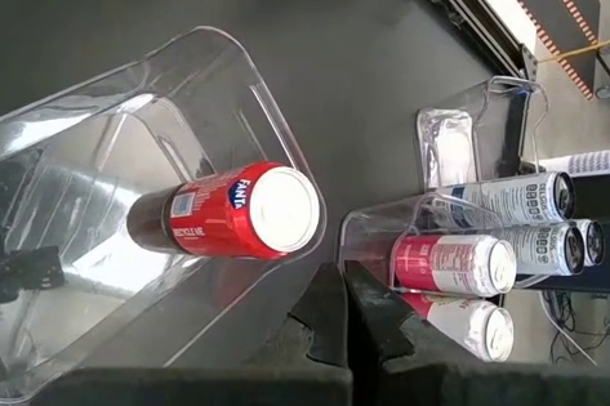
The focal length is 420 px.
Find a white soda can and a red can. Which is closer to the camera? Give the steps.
White soda can: pixel (529, 197), depth: about 45.7 cm
Red can: pixel (243, 213), depth: about 25.5 cm
Depths: 25.5 < 45.7
Closer: red can
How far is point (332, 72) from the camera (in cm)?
47.6
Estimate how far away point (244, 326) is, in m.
0.387
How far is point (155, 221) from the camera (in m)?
0.341
